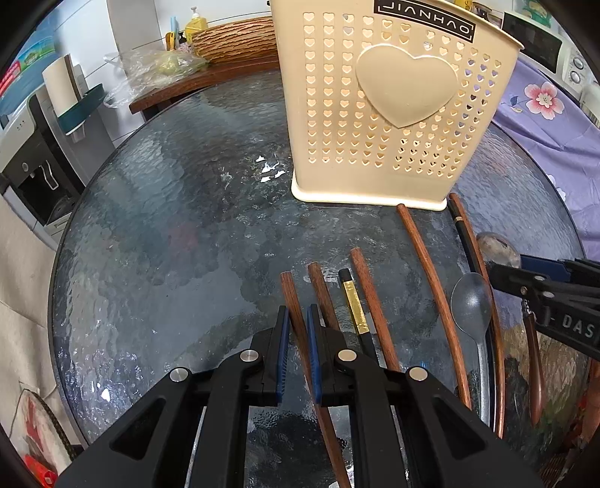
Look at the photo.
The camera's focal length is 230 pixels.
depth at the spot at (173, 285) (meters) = 0.14
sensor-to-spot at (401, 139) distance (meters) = 0.12
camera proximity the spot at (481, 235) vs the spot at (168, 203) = spot at (481, 235)
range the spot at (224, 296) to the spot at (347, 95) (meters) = 0.14
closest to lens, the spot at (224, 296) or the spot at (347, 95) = spot at (347, 95)
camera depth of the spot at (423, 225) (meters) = 0.16
